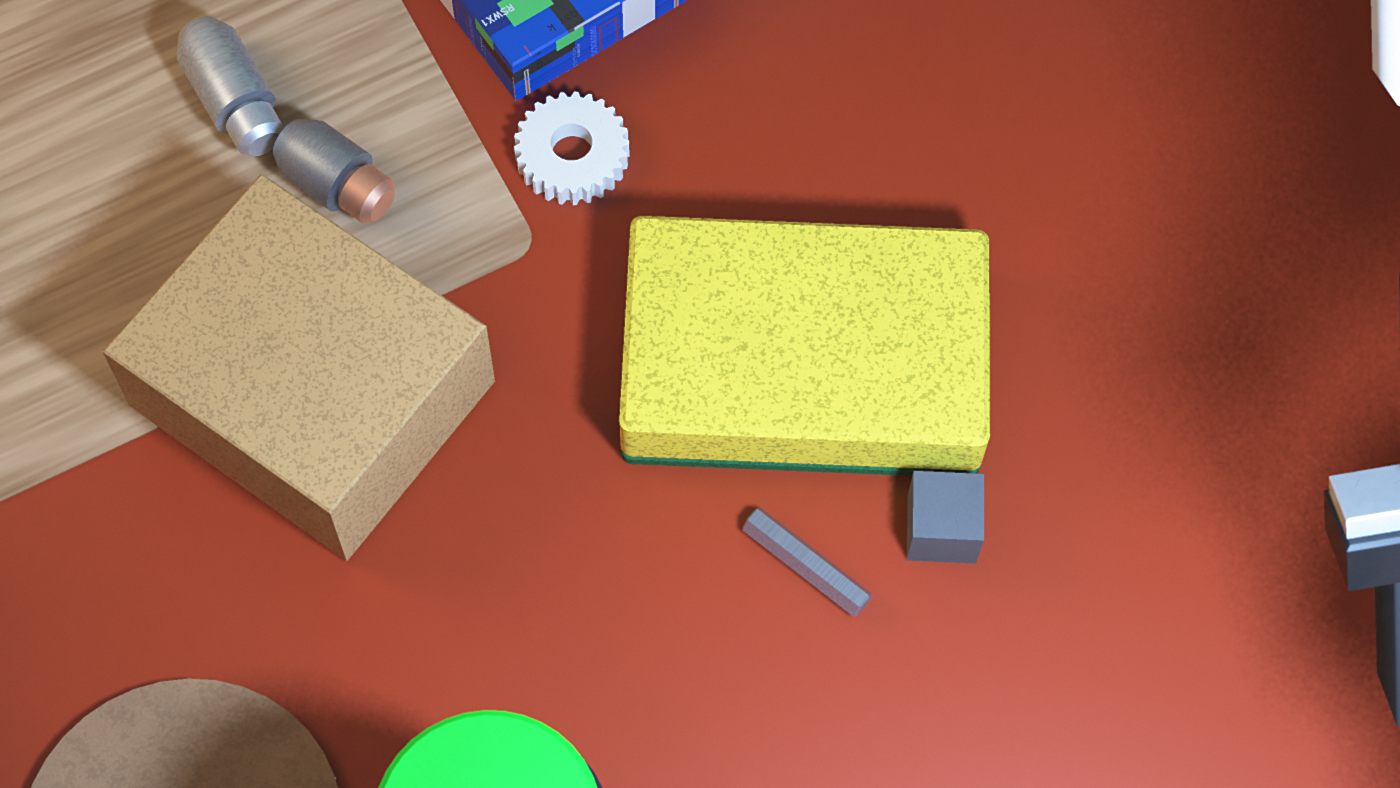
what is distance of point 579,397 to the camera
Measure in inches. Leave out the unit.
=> 32.7
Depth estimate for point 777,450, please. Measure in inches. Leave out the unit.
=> 31.7
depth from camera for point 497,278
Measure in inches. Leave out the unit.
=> 33.4
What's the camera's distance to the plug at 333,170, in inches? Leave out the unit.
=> 32.9
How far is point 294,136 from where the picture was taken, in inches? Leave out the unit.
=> 33.1
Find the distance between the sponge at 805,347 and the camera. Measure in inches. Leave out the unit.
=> 31.7
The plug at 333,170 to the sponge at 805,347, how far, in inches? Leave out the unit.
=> 6.5
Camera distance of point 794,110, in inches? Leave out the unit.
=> 34.4
